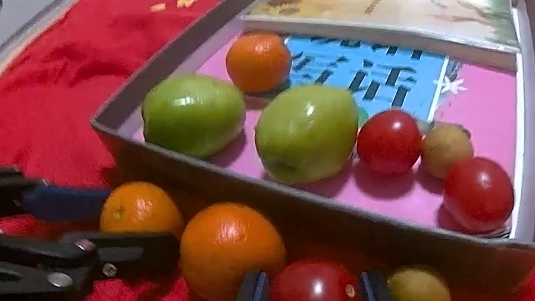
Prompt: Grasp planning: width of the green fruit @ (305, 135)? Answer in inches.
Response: Roughly 1.7 inches.

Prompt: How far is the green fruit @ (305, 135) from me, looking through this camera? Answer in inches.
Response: 5.6 inches or so.

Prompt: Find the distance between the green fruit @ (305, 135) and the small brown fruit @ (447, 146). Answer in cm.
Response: About 6.0 centimeters apart.

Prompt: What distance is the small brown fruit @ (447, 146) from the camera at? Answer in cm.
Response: Roughly 14.7 centimeters.

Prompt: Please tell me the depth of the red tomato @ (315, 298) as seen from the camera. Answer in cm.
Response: Estimated at 10.5 centimeters.

